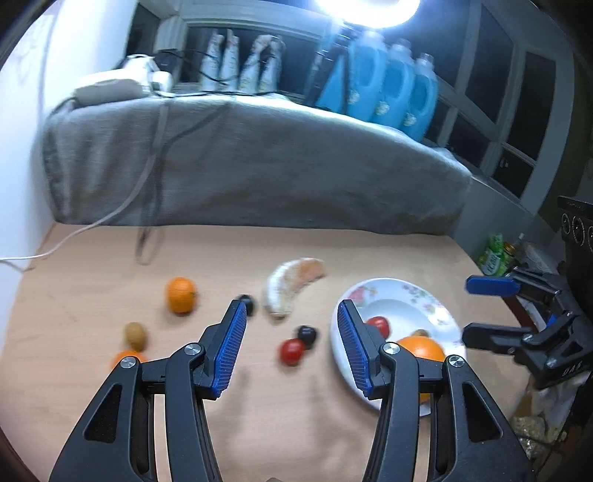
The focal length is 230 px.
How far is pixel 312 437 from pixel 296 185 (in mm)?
312

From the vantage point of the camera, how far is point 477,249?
0.611 m

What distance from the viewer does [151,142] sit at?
231 millimetres

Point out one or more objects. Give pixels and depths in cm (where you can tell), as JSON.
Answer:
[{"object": "grey blanket-draped ledge", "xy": [259, 156], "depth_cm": 28.4}, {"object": "bright ring light", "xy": [366, 11]}]

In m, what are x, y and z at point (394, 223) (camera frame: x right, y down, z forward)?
(0.204, -0.047, 0.425)

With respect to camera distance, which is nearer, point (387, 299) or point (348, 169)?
point (387, 299)

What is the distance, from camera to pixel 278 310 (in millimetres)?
236

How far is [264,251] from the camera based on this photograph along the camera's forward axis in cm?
31.8

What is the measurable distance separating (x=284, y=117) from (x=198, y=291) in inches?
9.27

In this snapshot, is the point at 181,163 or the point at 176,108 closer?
the point at 176,108

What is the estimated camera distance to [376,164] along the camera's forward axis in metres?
0.328

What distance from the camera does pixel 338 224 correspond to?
0.397 meters

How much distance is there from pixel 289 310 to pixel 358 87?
55.8 cm

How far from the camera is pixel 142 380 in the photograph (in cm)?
6.1

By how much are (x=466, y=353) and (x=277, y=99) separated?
455 millimetres

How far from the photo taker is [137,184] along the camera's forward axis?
10.32 inches

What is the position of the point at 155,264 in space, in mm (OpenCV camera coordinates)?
(-173, 23, 252)
